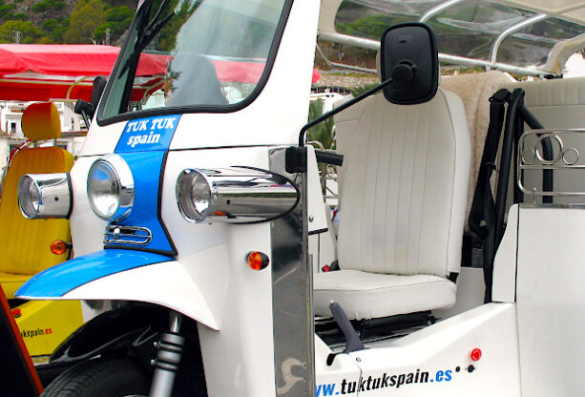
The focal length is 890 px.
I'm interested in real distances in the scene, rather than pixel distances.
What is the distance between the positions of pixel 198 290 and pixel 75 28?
6649 cm

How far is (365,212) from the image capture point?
5.03m

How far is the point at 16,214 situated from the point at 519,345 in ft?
14.0

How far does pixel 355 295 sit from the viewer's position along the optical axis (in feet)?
13.4

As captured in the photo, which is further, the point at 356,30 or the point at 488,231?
the point at 356,30

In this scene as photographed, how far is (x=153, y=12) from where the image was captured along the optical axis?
4333mm

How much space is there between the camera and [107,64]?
7.63 meters

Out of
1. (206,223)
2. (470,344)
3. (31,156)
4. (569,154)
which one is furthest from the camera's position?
(31,156)

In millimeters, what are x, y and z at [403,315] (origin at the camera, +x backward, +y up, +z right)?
(-4351, -574, 543)

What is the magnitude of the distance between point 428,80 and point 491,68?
344 centimetres

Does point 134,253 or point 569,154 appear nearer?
point 134,253

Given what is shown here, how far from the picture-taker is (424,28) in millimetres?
3488

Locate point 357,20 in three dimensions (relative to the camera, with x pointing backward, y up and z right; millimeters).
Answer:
(-5817, 1160, 424)

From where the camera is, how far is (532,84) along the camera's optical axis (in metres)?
5.25

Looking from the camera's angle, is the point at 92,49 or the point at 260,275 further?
the point at 92,49

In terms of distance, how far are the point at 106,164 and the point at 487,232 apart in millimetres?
2056

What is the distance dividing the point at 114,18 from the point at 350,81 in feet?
144

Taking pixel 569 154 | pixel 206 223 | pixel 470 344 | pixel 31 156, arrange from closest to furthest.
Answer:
pixel 206 223, pixel 470 344, pixel 569 154, pixel 31 156

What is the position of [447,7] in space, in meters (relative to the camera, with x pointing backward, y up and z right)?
(-5.69, 1.23, 0.99)

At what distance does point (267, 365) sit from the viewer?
11.2 feet

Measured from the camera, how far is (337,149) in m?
5.38

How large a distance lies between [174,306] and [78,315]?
3298mm

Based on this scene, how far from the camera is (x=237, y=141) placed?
355 cm
